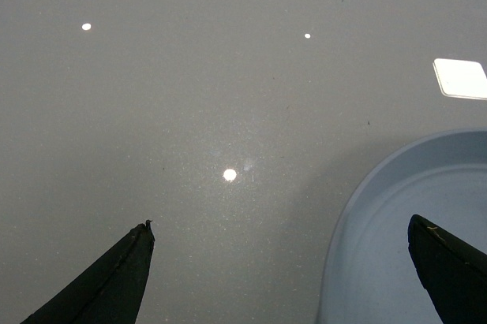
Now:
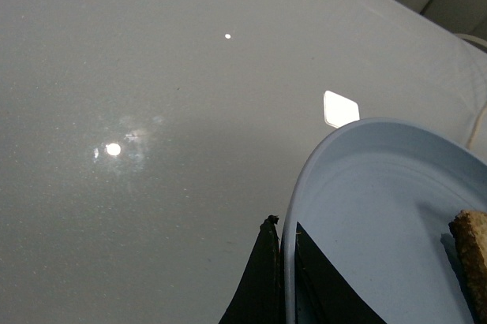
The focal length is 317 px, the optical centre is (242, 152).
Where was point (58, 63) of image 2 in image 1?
[209, 137]
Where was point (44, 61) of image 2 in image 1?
[194, 138]
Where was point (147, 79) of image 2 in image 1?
[312, 124]
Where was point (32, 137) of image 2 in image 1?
[213, 245]
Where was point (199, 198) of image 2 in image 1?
hidden
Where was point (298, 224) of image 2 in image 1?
on the gripper
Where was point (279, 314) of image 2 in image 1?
on the gripper
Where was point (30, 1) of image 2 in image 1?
[160, 73]
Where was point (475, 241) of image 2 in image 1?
out of view
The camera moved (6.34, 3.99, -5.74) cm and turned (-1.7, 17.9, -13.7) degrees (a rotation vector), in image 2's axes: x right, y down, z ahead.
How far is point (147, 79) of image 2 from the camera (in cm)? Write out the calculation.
Match in image 1: (312, 124)
Lens distortion: small
With the camera's turn undone = (312, 124) rotated by (1.7, -17.9, 13.7) degrees = (218, 121)
Shift in x = 218 − 147 = 71 px
Pixels from centre = 218 − 242 = -24 px
Depth = (focal length × move right − pixels from centre × move ahead) / shift = (317 × 6.34 − (-24) × (-5.74)) / 71 = (2009.78 − 137.76) / 71 = 1872.02 / 71 = 26.4 cm
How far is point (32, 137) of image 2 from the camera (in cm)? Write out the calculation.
Match in image 1: (213, 245)
Lens distortion: small
With the camera's turn undone = (213, 245) rotated by (1.7, -17.9, 13.7) degrees = (85, 220)
Shift in y = 220 − 137 = 83 px
Pixels from centre = 220 − 152 = 68 px
Depth = (focal length × move down − pixels from centre × move ahead) / shift = (317 × 3.99 − 68 × (-5.74)) / 83 = (1264.83 − (-390.32)) / 83 = 1655.15 / 83 = 19.9 cm
